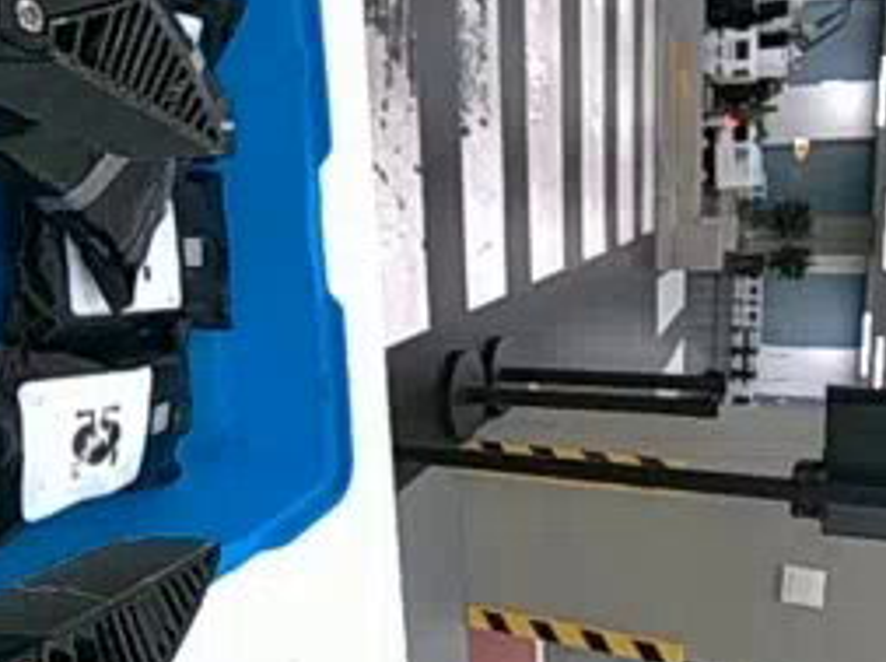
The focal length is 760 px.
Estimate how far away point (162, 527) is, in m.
0.38
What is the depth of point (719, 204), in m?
9.08
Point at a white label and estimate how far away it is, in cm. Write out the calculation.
Pixel: (85, 411)
Edges: (85, 374), (89, 500)
Size in the image = √((89 − 85)² + (500 − 374)²) = 126 px
Physical size ≈ 5.6 cm
Distance = focal length × physical size / size in the image = 760 × 5.6 / 126 = 33.8 cm
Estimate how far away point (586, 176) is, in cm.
421.8
